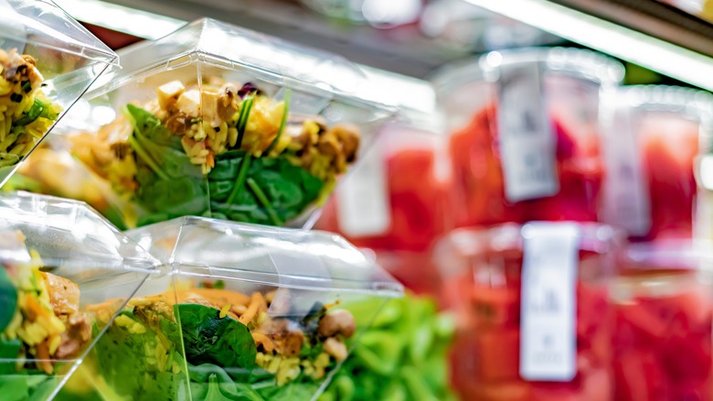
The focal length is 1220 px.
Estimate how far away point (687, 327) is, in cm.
90.0
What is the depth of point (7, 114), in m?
0.545
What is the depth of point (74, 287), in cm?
56.4
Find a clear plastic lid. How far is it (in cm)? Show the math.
Position in the image: (225, 126)
Opposite edges: (63, 129), (389, 118)
Size in the image = sqrt((389 - 63)^2 + (129 - 118)^2) = 326 px
True size ≈ 17.0 cm
Depth = focal length * true size / size in the image = 1220 * 17.0 / 326 = 63.6 cm
